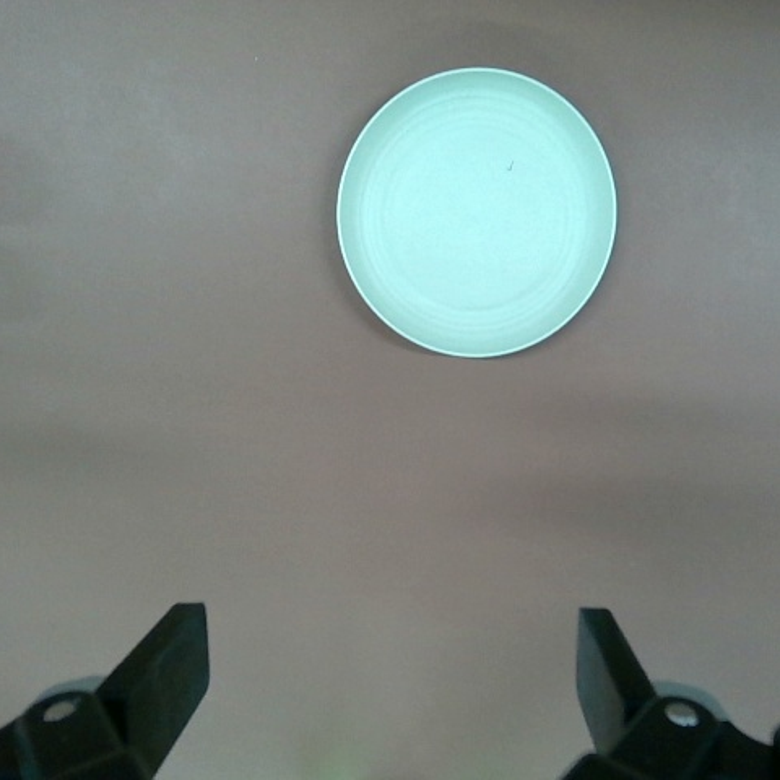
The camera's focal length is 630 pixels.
The green plate width? Answer in a sentence.
Answer: The real width of the green plate is roughly 0.228 m.
How far is the green plate from me, looking through this camera? Answer in a sentence.
Answer: The distance from the camera to the green plate is 0.523 m.
